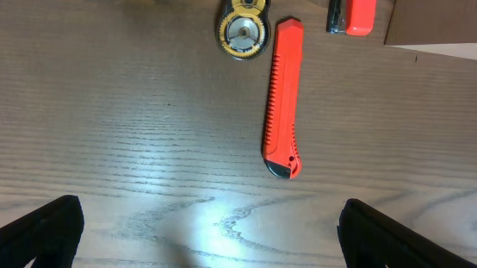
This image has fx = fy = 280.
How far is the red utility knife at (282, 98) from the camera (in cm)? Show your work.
True size ≈ 14.4 cm
Endpoints: (281, 177), (283, 21)
Size in the image = √((283 - 281)² + (177 - 21)²) = 156 px
Depth = focal length × true size / size in the image = 280 × 14.4 / 156 = 25.8 cm
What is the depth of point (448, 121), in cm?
29.6
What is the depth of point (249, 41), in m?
0.244
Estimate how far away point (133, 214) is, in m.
0.279
